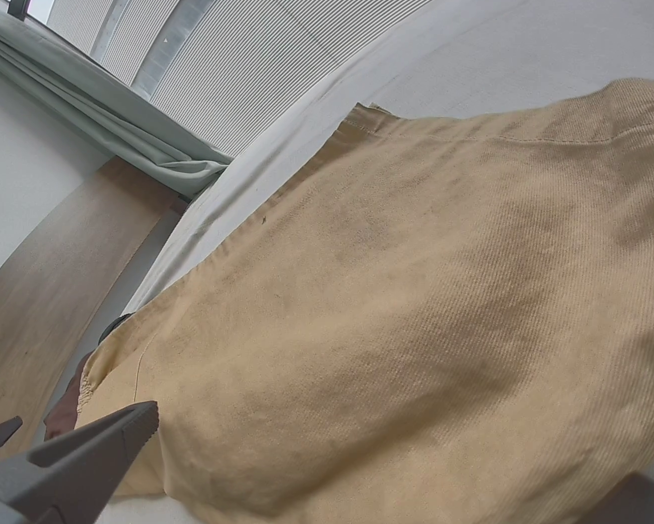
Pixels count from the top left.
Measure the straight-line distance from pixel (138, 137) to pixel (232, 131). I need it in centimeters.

approx 43 cm

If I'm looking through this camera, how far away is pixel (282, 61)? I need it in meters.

Looks like 0.83 m.

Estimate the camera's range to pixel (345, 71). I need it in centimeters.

Roughly 55 cm from the viewpoint.

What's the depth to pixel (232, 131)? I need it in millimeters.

Its depth is about 1011 mm.

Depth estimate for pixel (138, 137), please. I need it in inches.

Depth: 35 in.

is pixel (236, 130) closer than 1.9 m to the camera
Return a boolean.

true

